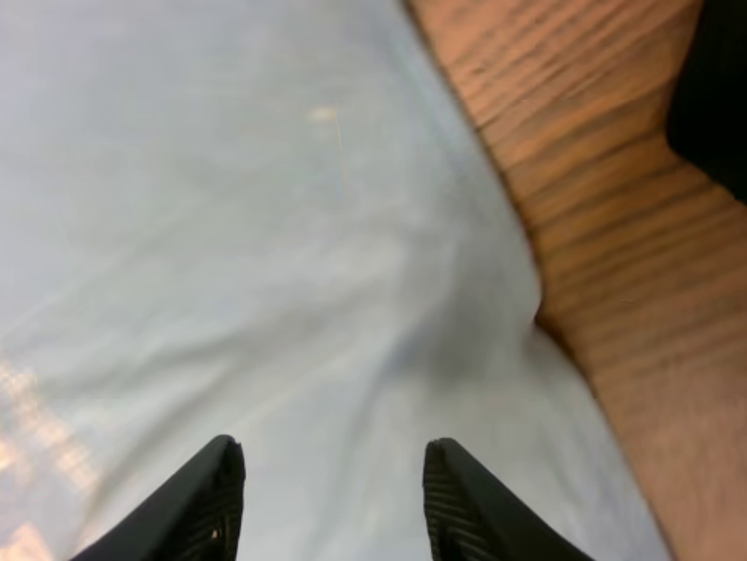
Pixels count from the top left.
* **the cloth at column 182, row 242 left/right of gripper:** left
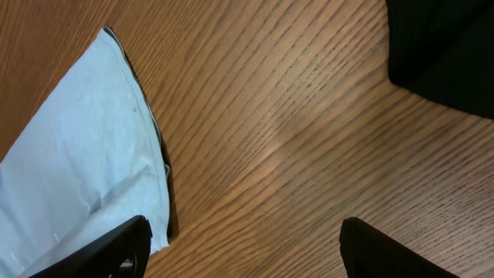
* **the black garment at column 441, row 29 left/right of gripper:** right
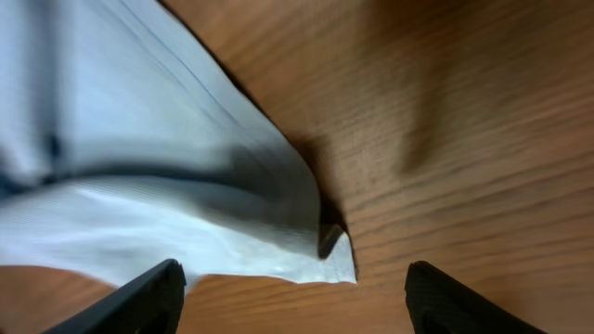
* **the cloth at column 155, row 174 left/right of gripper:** left
